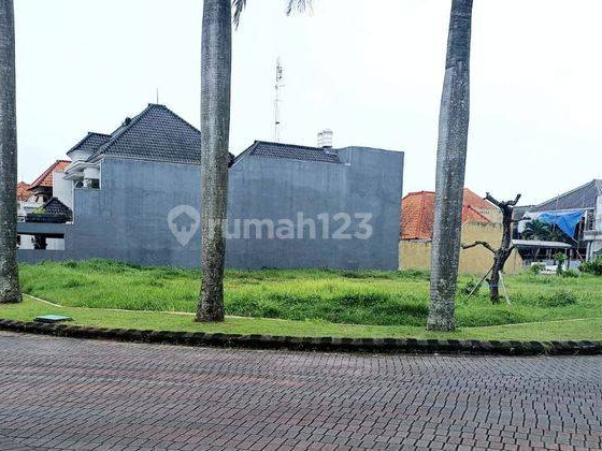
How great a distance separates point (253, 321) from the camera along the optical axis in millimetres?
11542

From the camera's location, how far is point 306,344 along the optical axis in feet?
31.2

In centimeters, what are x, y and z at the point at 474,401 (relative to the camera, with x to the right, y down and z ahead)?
(188, 191, 631)

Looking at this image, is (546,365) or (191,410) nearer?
(191,410)

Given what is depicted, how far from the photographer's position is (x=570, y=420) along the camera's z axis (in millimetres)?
5695

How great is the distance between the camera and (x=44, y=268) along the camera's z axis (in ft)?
73.6

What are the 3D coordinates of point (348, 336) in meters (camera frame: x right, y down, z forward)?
(0.81, 1.90, 9.79)

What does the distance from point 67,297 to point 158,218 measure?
16219mm

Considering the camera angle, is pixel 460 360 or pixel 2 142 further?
pixel 2 142

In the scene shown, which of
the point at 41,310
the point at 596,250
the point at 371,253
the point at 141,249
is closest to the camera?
the point at 41,310

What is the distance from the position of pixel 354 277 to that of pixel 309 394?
21807 millimetres

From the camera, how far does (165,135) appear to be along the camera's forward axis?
33.7m

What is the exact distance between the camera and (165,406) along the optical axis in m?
5.70

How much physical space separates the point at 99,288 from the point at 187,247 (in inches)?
614

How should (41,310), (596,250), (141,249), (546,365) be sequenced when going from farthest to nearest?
1. (596,250)
2. (141,249)
3. (41,310)
4. (546,365)

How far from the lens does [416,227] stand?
44.3m

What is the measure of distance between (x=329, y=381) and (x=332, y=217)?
1102 inches

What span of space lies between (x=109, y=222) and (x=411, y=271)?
1780 centimetres

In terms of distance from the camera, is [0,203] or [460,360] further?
[0,203]

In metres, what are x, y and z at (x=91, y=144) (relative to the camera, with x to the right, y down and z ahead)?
(-13.39, -5.20, 35.91)

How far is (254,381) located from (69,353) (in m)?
3.38

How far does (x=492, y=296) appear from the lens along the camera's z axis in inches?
634

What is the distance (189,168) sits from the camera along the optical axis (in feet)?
105
